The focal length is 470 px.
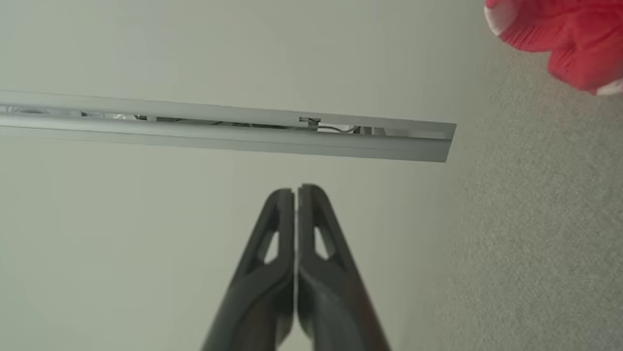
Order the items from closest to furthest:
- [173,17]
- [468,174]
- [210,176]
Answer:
[468,174], [173,17], [210,176]

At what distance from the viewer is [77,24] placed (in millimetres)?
664

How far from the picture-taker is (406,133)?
0.781 metres

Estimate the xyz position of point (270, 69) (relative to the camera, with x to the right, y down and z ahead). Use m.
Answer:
(-0.064, -0.166, 0.716)

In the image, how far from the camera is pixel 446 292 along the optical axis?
1.300 ft

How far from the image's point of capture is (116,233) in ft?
2.839

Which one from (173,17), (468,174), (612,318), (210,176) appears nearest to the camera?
(612,318)

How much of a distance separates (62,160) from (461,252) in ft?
2.262

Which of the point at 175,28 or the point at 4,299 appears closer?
the point at 175,28

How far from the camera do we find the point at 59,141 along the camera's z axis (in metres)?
0.763

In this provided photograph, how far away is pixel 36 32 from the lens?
66.8 cm

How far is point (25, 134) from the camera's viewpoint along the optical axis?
75.0 centimetres

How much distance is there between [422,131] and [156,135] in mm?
443

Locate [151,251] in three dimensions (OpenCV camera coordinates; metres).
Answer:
(-0.308, 0.145, 0.889)

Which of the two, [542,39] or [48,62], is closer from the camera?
[542,39]

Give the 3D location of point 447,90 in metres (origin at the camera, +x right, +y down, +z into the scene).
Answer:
(0.216, -0.136, 0.743)

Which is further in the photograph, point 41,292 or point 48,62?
point 41,292

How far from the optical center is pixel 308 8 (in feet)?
2.185

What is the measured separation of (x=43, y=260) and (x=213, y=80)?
0.521 metres

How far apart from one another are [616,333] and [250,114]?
620 millimetres

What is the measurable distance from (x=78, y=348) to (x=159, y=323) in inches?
7.52

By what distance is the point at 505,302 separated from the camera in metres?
0.294

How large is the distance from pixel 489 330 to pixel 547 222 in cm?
9.6
